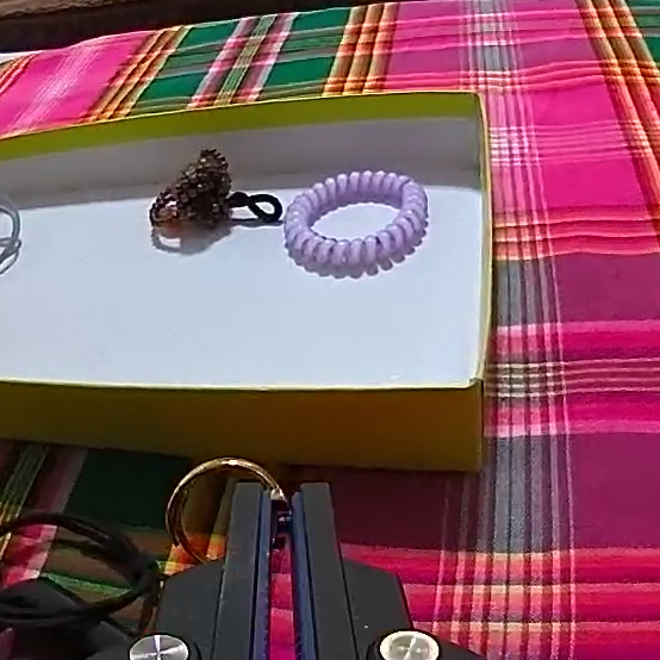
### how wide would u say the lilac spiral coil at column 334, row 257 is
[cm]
5 centimeters, roughly.

